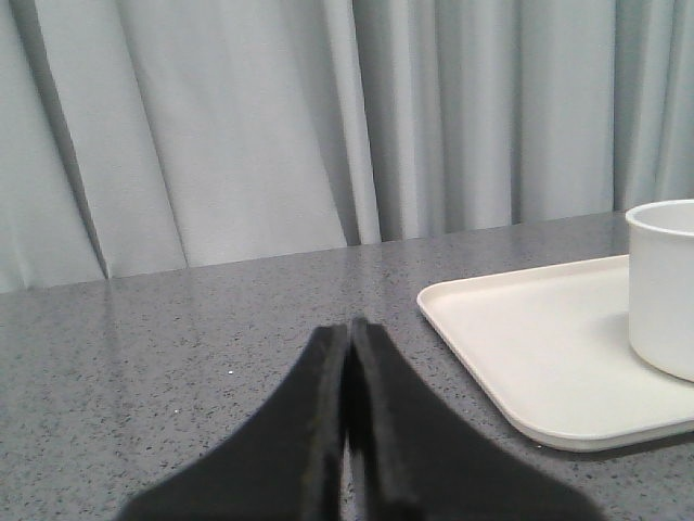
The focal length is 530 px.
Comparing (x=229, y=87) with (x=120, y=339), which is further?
(x=229, y=87)

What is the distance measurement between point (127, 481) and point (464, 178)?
52.3 centimetres

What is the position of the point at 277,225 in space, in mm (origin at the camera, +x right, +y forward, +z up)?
(-84, 632, 13)

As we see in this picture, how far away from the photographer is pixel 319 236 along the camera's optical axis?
0.64 metres

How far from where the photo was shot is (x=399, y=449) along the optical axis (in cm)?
6.8

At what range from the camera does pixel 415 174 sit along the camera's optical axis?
25.82 inches

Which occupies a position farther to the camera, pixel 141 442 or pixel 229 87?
pixel 229 87

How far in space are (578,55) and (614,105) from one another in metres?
0.09

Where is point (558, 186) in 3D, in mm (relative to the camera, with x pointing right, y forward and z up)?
(273, 691, 65)

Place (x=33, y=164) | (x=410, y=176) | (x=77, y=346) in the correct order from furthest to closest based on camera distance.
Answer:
(x=410, y=176) → (x=33, y=164) → (x=77, y=346)

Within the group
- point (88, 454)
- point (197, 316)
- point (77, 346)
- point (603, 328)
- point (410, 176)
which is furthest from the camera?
point (410, 176)

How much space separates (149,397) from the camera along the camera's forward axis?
1.138ft

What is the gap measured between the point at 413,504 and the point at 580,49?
69.2 cm

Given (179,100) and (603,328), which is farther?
(179,100)

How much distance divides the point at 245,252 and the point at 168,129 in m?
0.16

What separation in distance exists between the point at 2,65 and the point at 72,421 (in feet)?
1.28

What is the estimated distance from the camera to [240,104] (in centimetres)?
59.3

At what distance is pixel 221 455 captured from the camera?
0.07 meters

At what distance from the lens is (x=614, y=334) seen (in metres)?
0.36

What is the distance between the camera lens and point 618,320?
382 mm

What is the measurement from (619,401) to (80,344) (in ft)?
1.30

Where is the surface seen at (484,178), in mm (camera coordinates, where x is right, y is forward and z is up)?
(170, 665, 72)

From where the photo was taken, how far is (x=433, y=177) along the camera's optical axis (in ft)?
2.24
